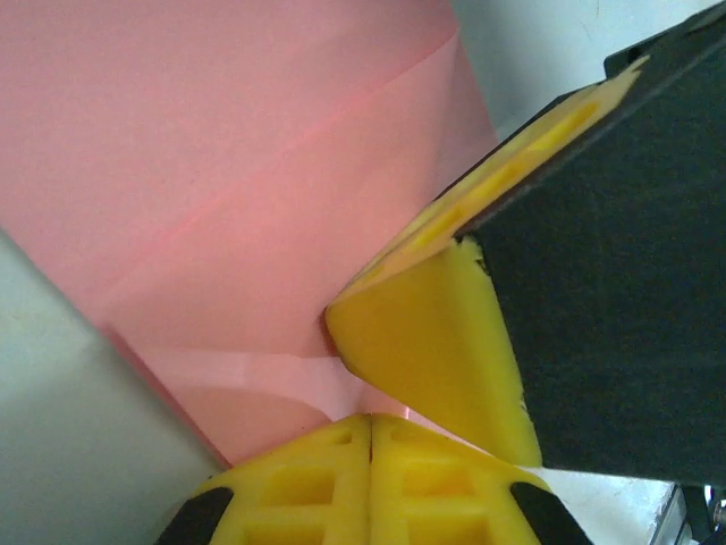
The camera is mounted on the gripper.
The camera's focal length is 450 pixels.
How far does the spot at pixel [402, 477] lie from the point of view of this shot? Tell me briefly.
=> About 6.9 cm.
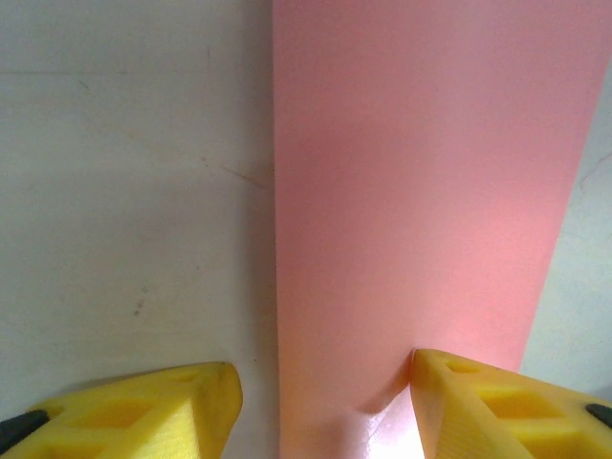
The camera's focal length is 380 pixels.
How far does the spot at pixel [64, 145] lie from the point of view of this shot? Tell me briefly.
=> About 6.3 cm.
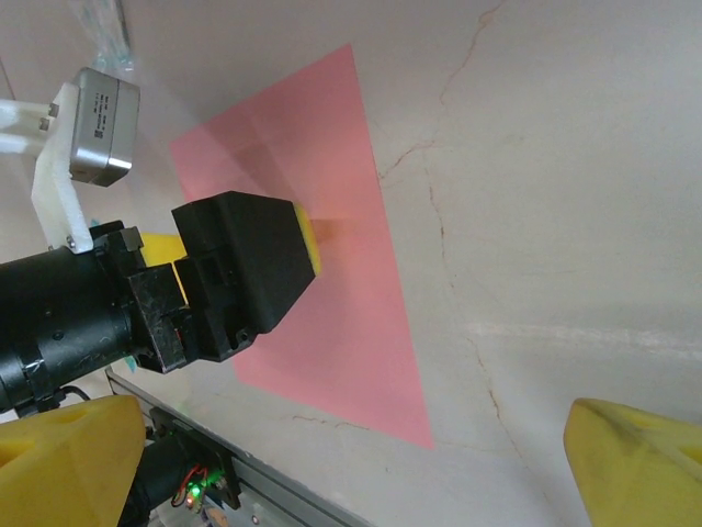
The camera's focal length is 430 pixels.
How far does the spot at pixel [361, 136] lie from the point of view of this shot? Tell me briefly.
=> About 19.0 cm.
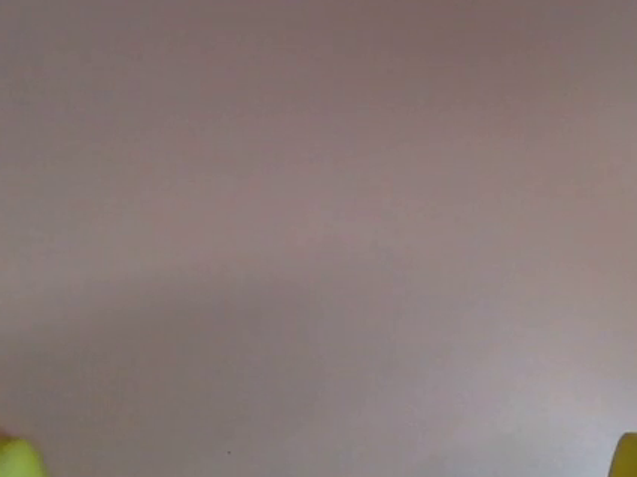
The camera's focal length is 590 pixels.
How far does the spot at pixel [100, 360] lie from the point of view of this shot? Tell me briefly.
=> About 9.3 cm.
